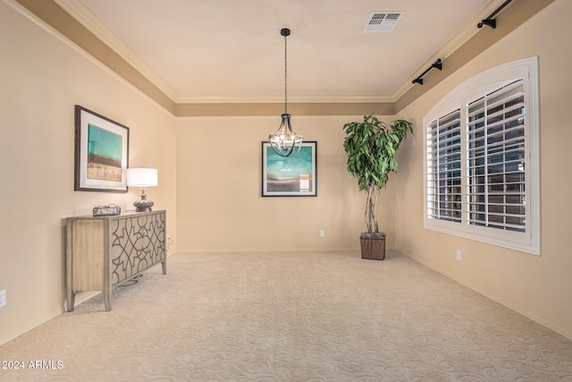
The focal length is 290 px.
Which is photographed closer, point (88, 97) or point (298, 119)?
point (88, 97)

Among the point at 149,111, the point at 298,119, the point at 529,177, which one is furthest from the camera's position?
the point at 298,119

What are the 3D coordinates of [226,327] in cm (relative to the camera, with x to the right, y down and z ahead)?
(-48, 111, 234)

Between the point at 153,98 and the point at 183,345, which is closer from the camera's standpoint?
the point at 183,345

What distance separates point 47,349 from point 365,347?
2.22 m

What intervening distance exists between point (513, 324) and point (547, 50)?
2.24 metres

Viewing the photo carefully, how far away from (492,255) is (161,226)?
3.86 meters

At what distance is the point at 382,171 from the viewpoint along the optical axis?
4520 mm

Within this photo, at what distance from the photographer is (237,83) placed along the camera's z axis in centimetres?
472

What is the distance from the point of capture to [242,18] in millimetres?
2979

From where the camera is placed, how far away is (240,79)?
4535mm

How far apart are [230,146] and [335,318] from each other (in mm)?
3792

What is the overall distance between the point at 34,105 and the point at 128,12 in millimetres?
1289

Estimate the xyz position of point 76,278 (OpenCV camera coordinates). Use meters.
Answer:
(-1.93, 0.81, 2.67)

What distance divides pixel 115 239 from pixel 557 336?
3.77 metres

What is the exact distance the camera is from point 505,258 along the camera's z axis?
109 inches

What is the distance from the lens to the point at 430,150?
4.19 meters

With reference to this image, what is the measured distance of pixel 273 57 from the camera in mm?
3818

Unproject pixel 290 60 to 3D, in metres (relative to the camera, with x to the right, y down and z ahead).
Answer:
(0.05, -1.76, 3.91)

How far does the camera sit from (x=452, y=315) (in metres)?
2.56

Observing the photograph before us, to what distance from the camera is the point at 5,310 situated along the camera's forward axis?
2.12m

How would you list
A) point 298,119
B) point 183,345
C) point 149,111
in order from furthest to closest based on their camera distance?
point 298,119 > point 149,111 > point 183,345

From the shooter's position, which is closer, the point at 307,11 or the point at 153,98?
the point at 307,11
